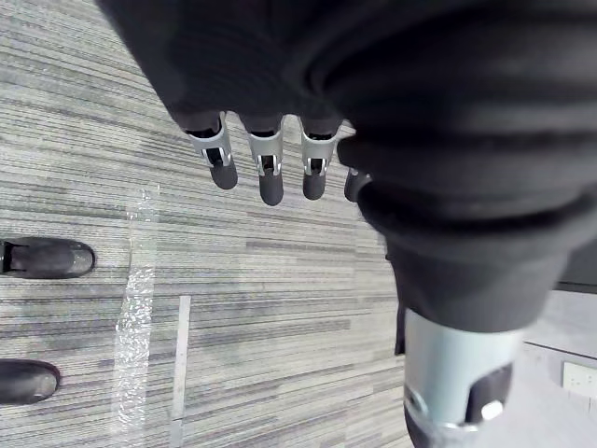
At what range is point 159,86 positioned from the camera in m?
0.09

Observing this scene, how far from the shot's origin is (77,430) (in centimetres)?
48.5

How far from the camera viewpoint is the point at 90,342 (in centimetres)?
49.6

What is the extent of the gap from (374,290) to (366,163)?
0.84 meters

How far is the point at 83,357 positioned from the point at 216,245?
0.29 m

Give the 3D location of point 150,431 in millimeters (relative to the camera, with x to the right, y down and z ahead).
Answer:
(-300, 375, 545)

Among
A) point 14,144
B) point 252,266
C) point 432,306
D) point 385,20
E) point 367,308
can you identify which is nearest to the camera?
point 385,20

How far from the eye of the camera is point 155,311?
54.8cm

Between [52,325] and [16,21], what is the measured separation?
0.50m

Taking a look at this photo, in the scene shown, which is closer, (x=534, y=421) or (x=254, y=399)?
(x=254, y=399)

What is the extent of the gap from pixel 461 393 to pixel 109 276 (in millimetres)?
591

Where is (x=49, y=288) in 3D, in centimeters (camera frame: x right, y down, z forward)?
(-42.4, 8.7, 46.6)

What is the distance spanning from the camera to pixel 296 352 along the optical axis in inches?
28.07

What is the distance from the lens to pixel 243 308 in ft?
2.11

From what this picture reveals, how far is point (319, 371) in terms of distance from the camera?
0.75 m

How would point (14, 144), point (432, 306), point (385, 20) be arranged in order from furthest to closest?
1. point (14, 144)
2. point (432, 306)
3. point (385, 20)

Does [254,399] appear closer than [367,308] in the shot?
Yes

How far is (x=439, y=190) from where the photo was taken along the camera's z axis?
0.171ft

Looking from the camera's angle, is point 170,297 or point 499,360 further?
point 170,297

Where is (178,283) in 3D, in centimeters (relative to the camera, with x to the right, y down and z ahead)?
(-25.8, 9.6, 57.0)

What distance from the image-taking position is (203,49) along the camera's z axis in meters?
0.07

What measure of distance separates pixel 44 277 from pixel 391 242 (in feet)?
1.95

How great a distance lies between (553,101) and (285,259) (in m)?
0.67
